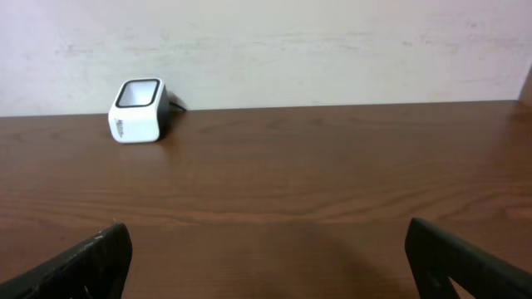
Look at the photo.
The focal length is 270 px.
Operator: Sideways adjustment for the white barcode scanner seen at (139, 112)? Use a full sentence.
Robot: The arm's lateral step to align the jaws with the white barcode scanner seen at (139, 112) is 221 mm left.
Operator: How far away along the pointing direction is the white barcode scanner seen at (139, 112) from the gripper fingertips? Use a full sentence.
Robot: Along the tool axis, the white barcode scanner seen at (139, 112) sits beyond the tool tip by 382 mm.
